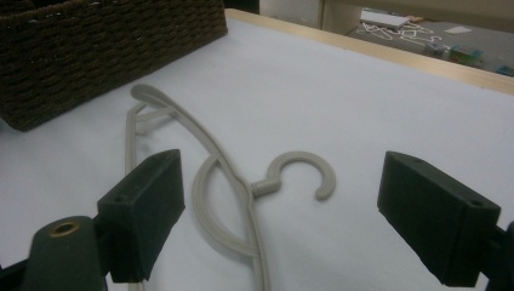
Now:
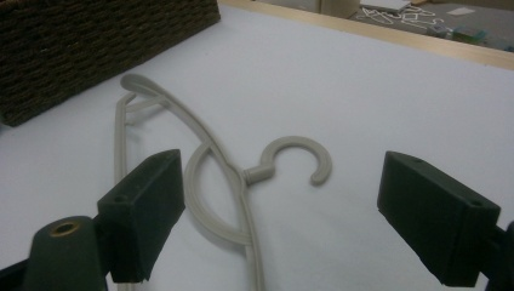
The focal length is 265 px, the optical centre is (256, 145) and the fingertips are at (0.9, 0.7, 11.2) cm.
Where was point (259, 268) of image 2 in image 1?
[267, 280]
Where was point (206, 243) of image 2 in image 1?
[215, 254]
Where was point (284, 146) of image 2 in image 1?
[289, 160]
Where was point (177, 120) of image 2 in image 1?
[186, 131]
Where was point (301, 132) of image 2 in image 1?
[306, 147]
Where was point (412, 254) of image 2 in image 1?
[412, 257]
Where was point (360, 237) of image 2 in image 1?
[363, 250]
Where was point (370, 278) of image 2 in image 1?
[372, 290]
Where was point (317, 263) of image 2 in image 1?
[321, 276]
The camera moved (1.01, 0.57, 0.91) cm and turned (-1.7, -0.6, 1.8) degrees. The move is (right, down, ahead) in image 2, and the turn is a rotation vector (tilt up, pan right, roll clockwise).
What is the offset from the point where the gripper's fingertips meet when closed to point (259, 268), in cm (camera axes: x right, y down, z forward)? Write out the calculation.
In image 1: (267, 280)
Lens distortion: small
With the camera's turn undone = (267, 280) rotated by (1.7, 0.6, -1.8) degrees = (274, 270)
Disparity in x = 274 − 259 = 15 px
Pixels from centre = 274 − 256 = 18 px
Depth = (focal length × move right − pixels from centre × move ahead) / disparity = (265 × 1.01 − 18 × 0.91) / 15 = (267.65 − 16.38) / 15 = 251.27 / 15 = 16.8 cm
Right of the camera = (x − centre x) × depth / focal length = (259 − 256) × 16.8 / 265 = 0.2 cm
Down from the camera = (y − centre y) × depth / focal length = (268 − 145) × 16.8 / 265 = 7.8 cm
From the fingertips = (right, down, depth) − fingertips = (0.2, 7.8, 16.8) − (0.9, 0.7, 11.2) = (-0.7, 7.1, 5.6) cm
Between the fingers? no
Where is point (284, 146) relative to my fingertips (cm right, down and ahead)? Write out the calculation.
In image 1: (289, 160)
Lens distortion: small
With the camera's turn undone = (289, 160) rotated by (1.7, 0.6, -1.8) degrees = (292, 151)
Disparity in x = 292 − 284 = 8 px, too small to triangulate
Depth by eye ≈ 25.8 cm
Right of the camera = (x − centre x) × depth / focal length = (284 − 256) × 25.8 / 265 = 2.7 cm
Down from the camera = (y − centre y) × depth / focal length = (146 − 145) × 25.8 / 265 = 0.1 cm
From the fingertips = (right, down, depth) − fingertips = (2.7, 0.1, 25.8) − (0.9, 0.7, 11.2) = (1.8, -0.6, 14.6) cm
Between the fingers? no
